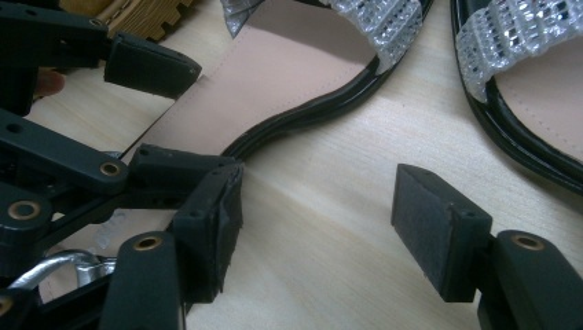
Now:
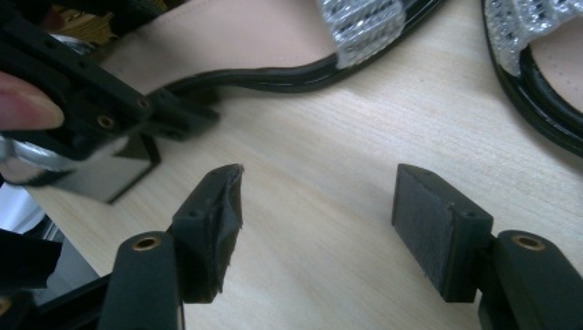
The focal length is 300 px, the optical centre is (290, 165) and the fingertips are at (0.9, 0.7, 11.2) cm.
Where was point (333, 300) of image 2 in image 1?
[325, 310]
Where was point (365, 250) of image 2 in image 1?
[355, 263]
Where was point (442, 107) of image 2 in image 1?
[421, 130]
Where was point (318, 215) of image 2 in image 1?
[311, 229]
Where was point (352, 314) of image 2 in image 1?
[343, 322]
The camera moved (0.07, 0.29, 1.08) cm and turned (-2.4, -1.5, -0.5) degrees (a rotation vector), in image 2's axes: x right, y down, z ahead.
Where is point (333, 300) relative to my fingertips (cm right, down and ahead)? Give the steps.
Same point in image 1: (325, 310)
Lens distortion: small
Corrected for the turn = (325, 310) rotated by (2.4, 1.5, 0.5) degrees = (331, 296)
Disparity in y = 296 - 300 = -4 px, too small to triangulate
Depth: about 12.5 cm
Right of the camera = (x - centre x) * depth / focal length = (333 - 290) * 12.5 / 300 = 1.8 cm
Down from the camera = (y - centre y) * depth / focal length = (300 - 165) * 12.5 / 300 = 5.6 cm
Offset = (right, down, depth) - fingertips = (1.8, 5.6, 12.5) - (0.9, 0.7, 11.2) = (0.9, 4.9, 1.3) cm
Would closing now pinch that exact spot? no
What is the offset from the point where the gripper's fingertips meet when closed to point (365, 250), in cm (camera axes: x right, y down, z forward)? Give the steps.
Same point in image 1: (355, 263)
Lens distortion: small
Corrected for the turn = (355, 263) rotated by (2.4, 1.5, 0.5) degrees = (362, 250)
Disparity in x = 362 - 365 = -3 px, too small to triangulate
Depth: about 12.5 cm
Right of the camera = (x - centre x) * depth / focal length = (365 - 290) * 12.5 / 300 = 3.1 cm
Down from the camera = (y - centre y) * depth / focal length = (250 - 165) * 12.5 / 300 = 3.5 cm
Offset = (right, down, depth) - fingertips = (3.1, 3.5, 12.5) - (0.9, 0.7, 11.2) = (2.2, 2.8, 1.3) cm
Would closing now pinch that exact spot? no
